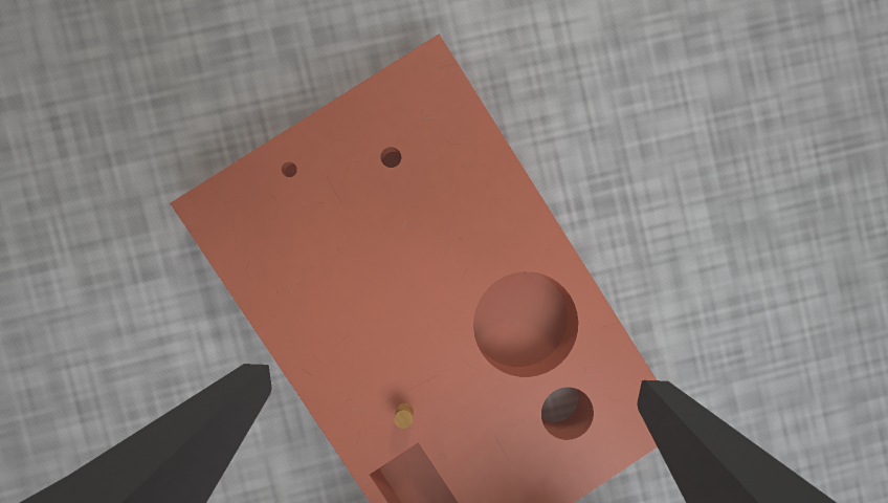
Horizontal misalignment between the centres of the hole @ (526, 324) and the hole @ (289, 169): 0.12 m
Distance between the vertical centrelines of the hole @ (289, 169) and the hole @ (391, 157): 0.04 m
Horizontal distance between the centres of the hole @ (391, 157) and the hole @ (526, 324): 0.09 m
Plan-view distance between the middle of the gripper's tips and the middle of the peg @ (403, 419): 0.03 m
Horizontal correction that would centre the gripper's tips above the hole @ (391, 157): 0.08 m
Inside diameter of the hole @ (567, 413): 0.02 m
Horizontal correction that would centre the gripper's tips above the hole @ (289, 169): 0.09 m
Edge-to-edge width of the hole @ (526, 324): 0.04 m
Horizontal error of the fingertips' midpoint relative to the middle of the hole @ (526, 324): 0.03 m
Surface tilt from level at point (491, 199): 0 deg
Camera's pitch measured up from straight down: 2 deg
